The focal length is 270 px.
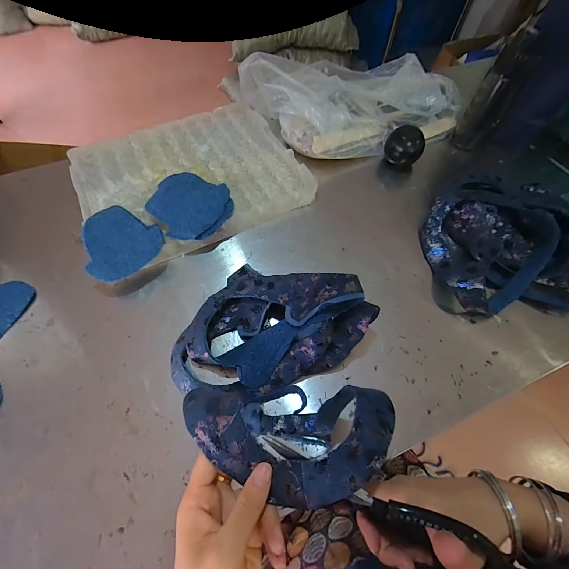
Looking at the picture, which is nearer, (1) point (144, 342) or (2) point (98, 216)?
(1) point (144, 342)

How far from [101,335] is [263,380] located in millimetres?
274

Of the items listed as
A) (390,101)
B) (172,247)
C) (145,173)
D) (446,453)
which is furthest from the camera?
(446,453)

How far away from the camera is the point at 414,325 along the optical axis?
44.3 cm

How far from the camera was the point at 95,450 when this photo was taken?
0.361m

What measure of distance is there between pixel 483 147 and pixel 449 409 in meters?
0.624

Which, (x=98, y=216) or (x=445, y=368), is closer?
(x=445, y=368)

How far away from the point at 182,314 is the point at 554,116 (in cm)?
98.4

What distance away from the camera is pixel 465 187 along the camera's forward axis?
569 millimetres

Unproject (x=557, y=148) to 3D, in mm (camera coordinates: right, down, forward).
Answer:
(681, -339, 683)

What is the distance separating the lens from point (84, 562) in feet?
1.011

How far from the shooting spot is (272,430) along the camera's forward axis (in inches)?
14.29

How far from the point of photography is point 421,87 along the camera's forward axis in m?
0.667

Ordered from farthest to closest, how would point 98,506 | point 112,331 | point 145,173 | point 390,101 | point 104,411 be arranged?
point 390,101
point 145,173
point 112,331
point 104,411
point 98,506

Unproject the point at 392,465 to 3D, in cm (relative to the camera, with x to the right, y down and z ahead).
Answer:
(17.6, 29.6, 44.6)

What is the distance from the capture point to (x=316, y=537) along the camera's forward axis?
37.4 centimetres

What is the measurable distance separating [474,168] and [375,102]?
300 millimetres

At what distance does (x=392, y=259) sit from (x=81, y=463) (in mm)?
559

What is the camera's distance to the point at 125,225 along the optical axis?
0.499 m

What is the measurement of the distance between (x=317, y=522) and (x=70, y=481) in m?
0.337

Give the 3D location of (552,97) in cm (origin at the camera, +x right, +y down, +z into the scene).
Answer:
(59.9, -41.8, 61.0)

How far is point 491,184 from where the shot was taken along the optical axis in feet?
1.843

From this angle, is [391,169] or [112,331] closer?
[112,331]
